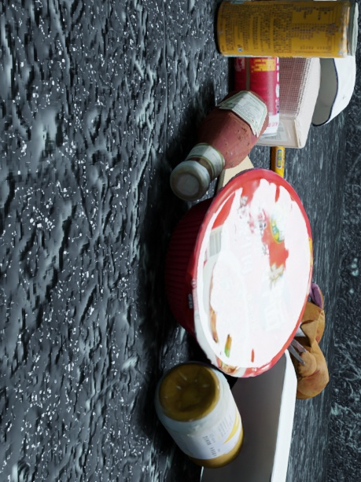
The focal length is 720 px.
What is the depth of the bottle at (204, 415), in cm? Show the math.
Edges: (200, 362), (200, 465)
Physical size ≈ 10.0 cm
Size in pixels = 465 - 362 = 103 px
Distance = focal length · physical size / size in pixels = 720 · 10.0 / 103 = 69.9 cm
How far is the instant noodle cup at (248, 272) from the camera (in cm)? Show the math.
Edges: (243, 171), (243, 377)
Physical size ≈ 19.3 cm
Size in pixels = 377 - 171 = 206 px
Distance = focal length · physical size / size in pixels = 720 · 19.3 / 206 = 67.5 cm
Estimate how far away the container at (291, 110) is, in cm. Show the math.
Edges: (304, 58), (280, 146)
Physical size ≈ 11.9 cm
Size in pixels = √((304 - 280)² + (146 - 58)²) = 91 px
Distance = focal length · physical size / size in pixels = 720 · 11.9 / 91 = 94.2 cm
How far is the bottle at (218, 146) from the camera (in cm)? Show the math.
Edges: (254, 93), (183, 200)
Physical size ≈ 12.4 cm
Size in pixels = √((254 - 183)² + (200 - 93)²) = 128 px
Distance = focal length · physical size / size in pixels = 720 · 12.4 / 128 = 69.8 cm
